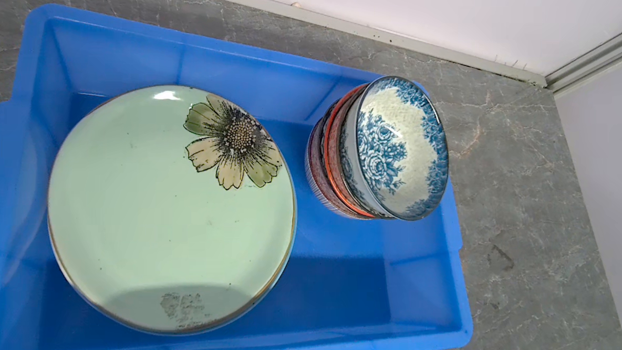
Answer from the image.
Query: the move from the pale green flower plate @ column 173, row 207 to the leaf-patterned bowl @ column 394, row 148 in camera left/right, up/down, forward/back?
Result: right 20.7 cm; up 5.2 cm; forward 4.9 cm
Query: From this view, does the pale green flower plate @ column 173, row 207 appear wider than 40 cm? Yes or no?
Result: no
